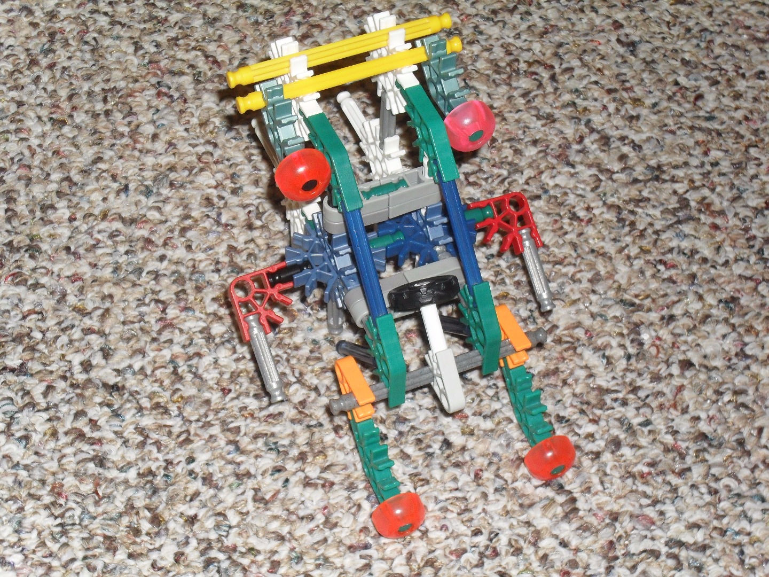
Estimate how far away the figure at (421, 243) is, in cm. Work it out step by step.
Edges: (231, 71), (408, 535)
Physical size ≈ 18.4 cm
Apparent size = √((408 - 231)² + (535 - 71)²) = 497 px
Focal length ≈ 1460 px
Depth = focal length × physical size / apparent size = 1460 × 18.4 / 497 = 54.1 cm
